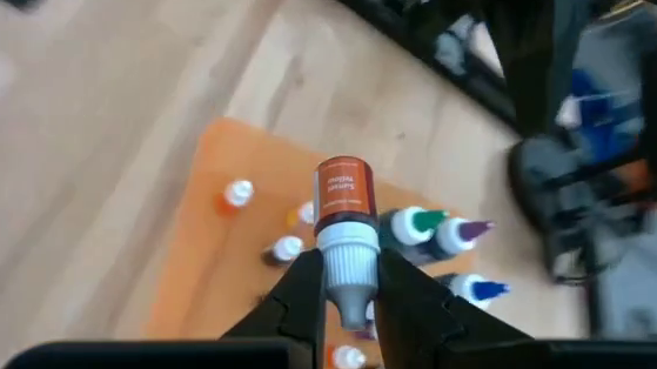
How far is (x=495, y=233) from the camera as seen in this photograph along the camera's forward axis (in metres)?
0.474

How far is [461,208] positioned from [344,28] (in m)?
0.253

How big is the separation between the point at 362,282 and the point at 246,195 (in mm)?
192

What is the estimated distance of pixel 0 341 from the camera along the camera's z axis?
20.1 centimetres

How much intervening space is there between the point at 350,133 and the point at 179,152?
17.8cm

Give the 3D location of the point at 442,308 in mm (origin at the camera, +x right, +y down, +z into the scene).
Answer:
(21, 23, 69)

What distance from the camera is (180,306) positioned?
25.8 cm

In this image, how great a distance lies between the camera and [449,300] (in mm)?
73

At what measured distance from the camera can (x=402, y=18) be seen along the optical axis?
0.480 metres

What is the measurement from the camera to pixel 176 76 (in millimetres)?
316

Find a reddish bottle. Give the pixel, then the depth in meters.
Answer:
[343,213], 0.093 meters

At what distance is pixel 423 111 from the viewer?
0.481 meters

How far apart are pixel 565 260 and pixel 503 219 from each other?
0.112 metres

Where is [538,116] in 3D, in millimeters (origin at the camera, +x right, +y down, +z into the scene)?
(76, -24, 141)

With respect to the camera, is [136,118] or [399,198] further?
[399,198]

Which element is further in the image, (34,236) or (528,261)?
(528,261)

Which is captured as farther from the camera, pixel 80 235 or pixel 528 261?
pixel 528 261

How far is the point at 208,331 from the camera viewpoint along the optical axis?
0.859 feet
